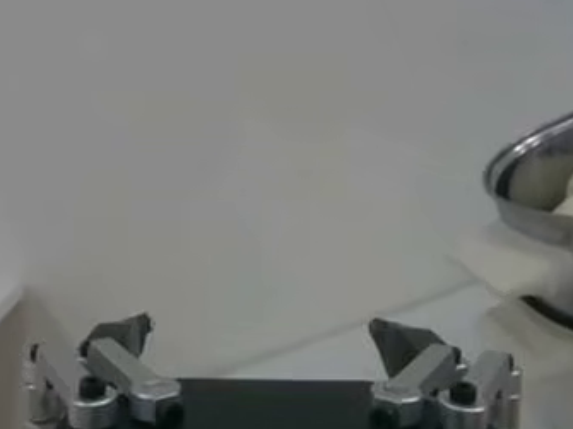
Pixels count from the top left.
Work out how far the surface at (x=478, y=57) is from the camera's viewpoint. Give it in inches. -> 26.3 in or so.
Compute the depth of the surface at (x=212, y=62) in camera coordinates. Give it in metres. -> Approximately 0.649 m.
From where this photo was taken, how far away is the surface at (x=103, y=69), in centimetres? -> 64.1 cm from the camera.
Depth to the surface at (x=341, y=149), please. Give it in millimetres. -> 682 mm or so.
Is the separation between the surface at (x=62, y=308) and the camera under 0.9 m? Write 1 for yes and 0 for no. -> 1
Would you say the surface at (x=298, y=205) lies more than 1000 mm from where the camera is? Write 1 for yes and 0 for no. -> 0
